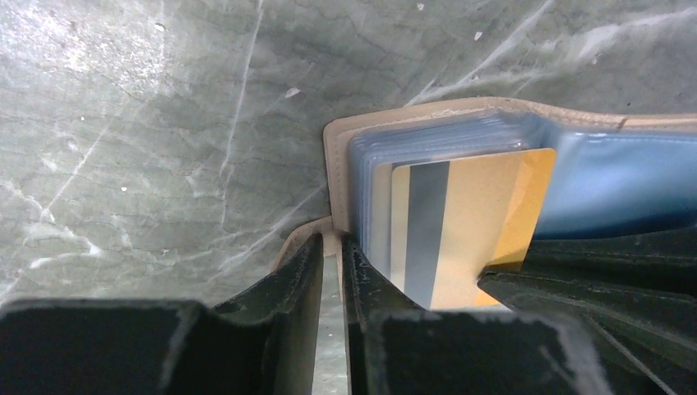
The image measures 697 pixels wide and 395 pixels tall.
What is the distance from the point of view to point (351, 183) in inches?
5.19

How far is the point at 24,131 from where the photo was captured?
3.90 inches

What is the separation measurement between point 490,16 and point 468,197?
0.191ft

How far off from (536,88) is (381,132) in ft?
0.202

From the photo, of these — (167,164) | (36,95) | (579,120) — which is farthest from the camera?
(579,120)

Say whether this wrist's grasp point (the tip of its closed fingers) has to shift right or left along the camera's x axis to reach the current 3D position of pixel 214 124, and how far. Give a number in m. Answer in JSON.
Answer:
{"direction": "left", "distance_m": 0.035}

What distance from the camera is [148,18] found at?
0.090m

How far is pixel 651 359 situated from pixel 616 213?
5.4 cm

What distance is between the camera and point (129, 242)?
131 millimetres

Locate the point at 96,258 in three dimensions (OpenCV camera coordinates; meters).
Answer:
(-0.094, 0.022, 0.131)

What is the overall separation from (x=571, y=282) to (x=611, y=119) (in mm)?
76

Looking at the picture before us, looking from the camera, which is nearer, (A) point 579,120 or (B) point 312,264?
(B) point 312,264

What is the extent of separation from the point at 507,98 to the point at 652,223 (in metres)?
0.079

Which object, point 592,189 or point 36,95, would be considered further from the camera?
point 592,189

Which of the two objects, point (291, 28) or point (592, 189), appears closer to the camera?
point (291, 28)

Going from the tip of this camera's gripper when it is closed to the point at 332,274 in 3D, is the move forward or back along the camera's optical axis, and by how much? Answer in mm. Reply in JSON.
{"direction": "forward", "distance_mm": 22}

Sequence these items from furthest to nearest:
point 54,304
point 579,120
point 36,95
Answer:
1. point 579,120
2. point 36,95
3. point 54,304

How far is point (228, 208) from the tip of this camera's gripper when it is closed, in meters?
0.044

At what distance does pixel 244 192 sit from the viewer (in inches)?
5.08

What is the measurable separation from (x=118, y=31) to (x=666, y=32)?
0.597 ft

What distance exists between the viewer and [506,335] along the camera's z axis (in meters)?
0.032

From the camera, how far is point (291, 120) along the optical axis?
11.6cm

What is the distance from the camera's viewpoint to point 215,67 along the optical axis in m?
0.101

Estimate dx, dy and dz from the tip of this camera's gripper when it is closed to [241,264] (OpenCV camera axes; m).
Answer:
(-0.039, 0.010, 0.002)

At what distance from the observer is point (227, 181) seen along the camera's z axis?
12.4 centimetres

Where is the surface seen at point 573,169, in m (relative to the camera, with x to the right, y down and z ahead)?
(0.083, -0.011, 0.130)

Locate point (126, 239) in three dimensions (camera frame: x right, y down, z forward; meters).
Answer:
(-0.081, 0.015, 0.130)
